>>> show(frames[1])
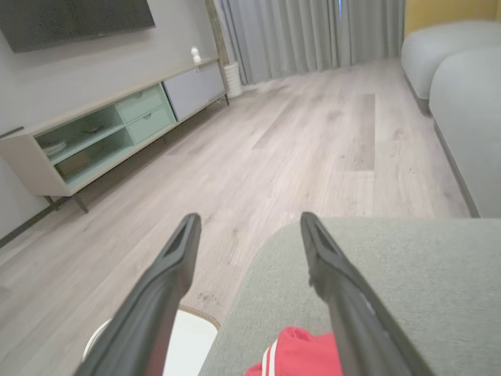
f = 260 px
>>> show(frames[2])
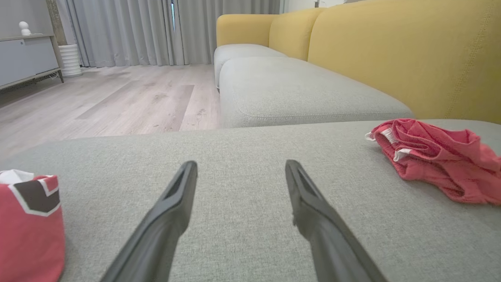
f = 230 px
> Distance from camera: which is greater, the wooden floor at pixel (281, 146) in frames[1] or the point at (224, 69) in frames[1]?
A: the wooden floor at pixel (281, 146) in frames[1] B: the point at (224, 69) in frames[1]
B: the point at (224, 69) in frames[1]
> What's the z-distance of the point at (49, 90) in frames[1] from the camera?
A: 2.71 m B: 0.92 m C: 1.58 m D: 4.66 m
C: 1.58 m
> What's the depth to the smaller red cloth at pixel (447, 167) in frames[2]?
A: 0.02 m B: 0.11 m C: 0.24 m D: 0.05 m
C: 0.24 m
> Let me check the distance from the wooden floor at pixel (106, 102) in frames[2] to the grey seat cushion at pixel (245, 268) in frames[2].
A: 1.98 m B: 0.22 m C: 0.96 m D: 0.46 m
A: 1.98 m
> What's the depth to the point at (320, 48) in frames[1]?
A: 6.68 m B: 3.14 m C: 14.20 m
B: 3.14 m
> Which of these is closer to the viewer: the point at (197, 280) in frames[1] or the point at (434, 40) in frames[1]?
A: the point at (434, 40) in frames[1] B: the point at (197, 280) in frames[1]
B: the point at (197, 280) in frames[1]
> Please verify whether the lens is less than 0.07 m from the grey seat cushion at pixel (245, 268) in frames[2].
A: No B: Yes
A: No
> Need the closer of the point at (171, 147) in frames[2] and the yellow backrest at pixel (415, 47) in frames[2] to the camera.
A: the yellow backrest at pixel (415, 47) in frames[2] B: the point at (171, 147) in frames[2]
B: the point at (171, 147) in frames[2]
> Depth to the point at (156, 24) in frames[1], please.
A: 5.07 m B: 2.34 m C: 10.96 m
B: 2.34 m
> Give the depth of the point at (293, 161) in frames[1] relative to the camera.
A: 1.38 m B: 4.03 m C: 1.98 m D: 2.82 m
A: 1.38 m
